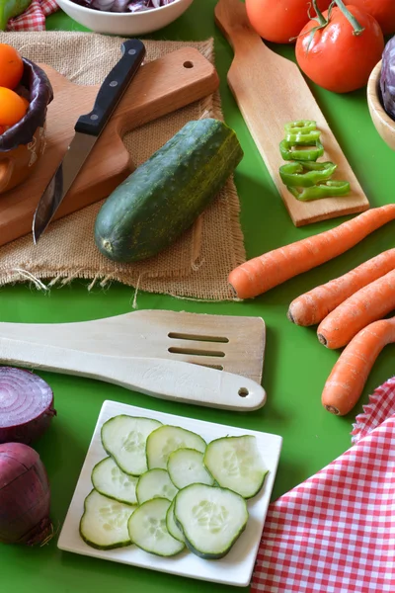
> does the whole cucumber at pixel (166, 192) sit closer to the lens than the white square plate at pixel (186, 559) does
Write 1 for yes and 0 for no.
0
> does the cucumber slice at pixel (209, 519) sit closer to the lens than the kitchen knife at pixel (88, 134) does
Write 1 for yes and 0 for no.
1
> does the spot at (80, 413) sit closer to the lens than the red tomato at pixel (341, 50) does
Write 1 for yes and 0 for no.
1
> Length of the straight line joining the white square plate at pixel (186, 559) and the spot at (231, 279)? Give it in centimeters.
26.6 centimeters.
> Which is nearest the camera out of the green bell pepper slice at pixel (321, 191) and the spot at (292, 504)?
The spot at (292, 504).
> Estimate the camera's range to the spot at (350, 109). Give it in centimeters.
119.4 centimeters.
